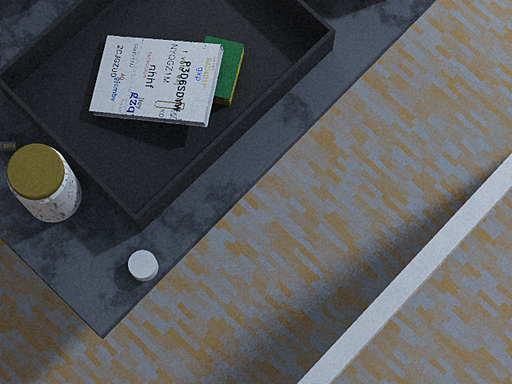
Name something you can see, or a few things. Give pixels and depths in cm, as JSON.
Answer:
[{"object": "book", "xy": [157, 80], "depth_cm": 156.8}]

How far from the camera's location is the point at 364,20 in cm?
163.8

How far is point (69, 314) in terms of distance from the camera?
2214mm

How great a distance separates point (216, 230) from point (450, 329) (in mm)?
525

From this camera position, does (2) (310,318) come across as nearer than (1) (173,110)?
No

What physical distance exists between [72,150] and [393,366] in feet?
3.004

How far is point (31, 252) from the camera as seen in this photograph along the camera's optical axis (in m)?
1.551

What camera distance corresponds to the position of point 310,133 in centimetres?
230.8

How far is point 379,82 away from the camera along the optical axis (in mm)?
2336

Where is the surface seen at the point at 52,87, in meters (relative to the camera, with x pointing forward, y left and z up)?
(1.610, 0.306, 0.157)

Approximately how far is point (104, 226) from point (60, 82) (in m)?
0.232

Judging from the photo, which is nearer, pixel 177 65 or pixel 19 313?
pixel 177 65

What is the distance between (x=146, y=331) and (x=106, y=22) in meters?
0.789

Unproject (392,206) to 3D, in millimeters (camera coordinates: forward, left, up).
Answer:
(2268, -289, -31)

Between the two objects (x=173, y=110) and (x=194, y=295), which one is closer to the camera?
(x=173, y=110)

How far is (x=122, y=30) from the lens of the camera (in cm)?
163.2

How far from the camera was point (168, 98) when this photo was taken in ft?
5.099

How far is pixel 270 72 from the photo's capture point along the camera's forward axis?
5.297 ft
